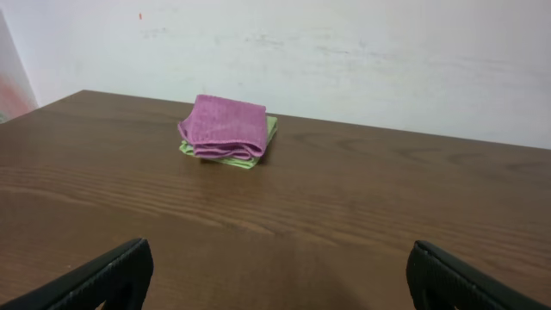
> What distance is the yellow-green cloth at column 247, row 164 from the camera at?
17.2 inches
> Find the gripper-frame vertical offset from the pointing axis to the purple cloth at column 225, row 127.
3.0 inches down
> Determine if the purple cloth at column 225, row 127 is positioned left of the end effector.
yes
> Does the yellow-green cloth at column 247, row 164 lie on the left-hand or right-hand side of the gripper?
left
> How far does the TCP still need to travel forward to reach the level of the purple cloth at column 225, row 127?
12.9 inches
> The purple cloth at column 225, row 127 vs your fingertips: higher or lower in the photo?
higher
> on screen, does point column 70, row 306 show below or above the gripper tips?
below
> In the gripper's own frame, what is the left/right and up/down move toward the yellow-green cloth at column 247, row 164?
1.9 inches to the left, 5.2 inches down
